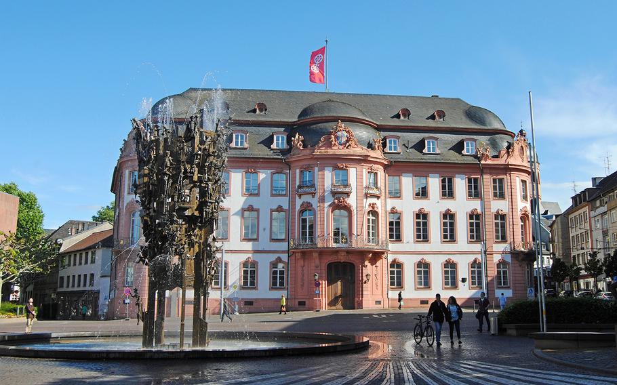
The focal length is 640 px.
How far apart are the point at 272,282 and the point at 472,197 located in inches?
715

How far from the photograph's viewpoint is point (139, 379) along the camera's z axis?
12016 millimetres

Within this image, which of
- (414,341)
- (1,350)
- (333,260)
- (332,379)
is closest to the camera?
(332,379)

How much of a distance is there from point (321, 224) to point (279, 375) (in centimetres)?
3724

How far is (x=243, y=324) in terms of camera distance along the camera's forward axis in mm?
36031

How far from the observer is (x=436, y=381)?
12188 millimetres

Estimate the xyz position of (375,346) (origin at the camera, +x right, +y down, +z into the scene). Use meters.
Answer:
(2.10, 4.84, 20.22)

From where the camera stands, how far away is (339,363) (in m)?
14.9

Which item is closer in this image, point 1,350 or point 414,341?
point 1,350

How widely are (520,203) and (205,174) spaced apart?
41.6 m

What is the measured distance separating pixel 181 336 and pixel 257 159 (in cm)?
3570

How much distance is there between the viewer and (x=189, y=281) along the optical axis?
1788cm

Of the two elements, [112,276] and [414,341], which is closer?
[414,341]

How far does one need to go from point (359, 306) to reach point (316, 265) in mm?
4582

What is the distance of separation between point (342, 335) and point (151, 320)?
6.98 metres

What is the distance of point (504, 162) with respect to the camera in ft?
177

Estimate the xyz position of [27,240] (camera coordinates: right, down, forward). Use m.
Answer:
(-28.42, 4.90, 64.88)

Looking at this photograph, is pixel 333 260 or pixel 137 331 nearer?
pixel 137 331

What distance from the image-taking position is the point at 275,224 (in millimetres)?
52031

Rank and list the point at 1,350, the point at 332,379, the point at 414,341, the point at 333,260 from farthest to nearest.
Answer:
the point at 333,260, the point at 414,341, the point at 1,350, the point at 332,379

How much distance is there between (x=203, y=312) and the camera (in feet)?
59.3

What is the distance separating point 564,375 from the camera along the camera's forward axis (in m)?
13.1

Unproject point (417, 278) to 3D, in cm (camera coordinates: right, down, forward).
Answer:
(888, 700, 5238)
